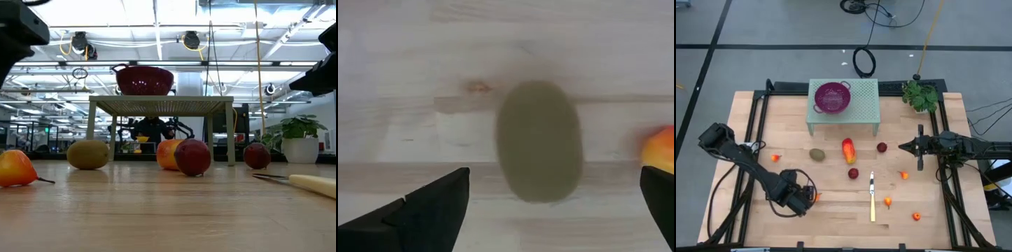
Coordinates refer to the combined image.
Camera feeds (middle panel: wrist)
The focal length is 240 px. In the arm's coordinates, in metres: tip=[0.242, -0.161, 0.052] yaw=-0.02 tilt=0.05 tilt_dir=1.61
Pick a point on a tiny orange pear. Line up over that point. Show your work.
Tiny orange pear: at (667, 149)
Where the gripper would land: (547, 136)
Error right in the picture ≈ 0.074 m
Error up in the picture ≈ -0.003 m
Picture right, in the arm's axes = (cos(yaw), sin(yaw)) = (cos(-0.02), sin(-0.02)) = (1.000, -0.020)
Picture up, in the arm's axes = (-sin(yaw), cos(yaw)) = (0.020, 1.000)
Move = error right × picture right + error up × picture up = 0.074 × (1.000, -0.020) + (-0.003) × (0.020, 1.000) = (0.074, -0.004) m
Target = tip + move = (0.242, -0.161) + (0.074, -0.004) = (0.316, -0.165) m
Length of the move = √(0.074² + (-0.004)²) = 0.074 m
Lined up before the move (within 0.02 m)? 0.074 ≥ 0.02, so no
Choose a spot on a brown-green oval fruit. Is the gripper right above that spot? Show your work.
Brown-green oval fruit: at (539, 142)
Where the gripper would land: (547, 136)
Error right in the picture ≈ -0.005 m
Error up in the picture ≈ -0.004 m
Picture right, in the arm's axes = (cos(yaw), sin(yaw)) = (cos(-0.02), sin(-0.02)) = (1.000, -0.020)
Picture up, in the arm's axes = (-sin(yaw), cos(yaw)) = (0.020, 1.000)
Move = error right × picture right + error up × picture up = -0.005 × (1.000, -0.020) + (-0.004) × (0.020, 1.000) = (-0.005, -0.004) m
Target = tip + move = (0.242, -0.161) + (-0.005, -0.004) = (0.237, -0.165) m
Length of the move = √((-0.005)² + (-0.004)²) = 0.006 m
Lined up (within 0.02 m)? 0.006 < 0.02, so yes
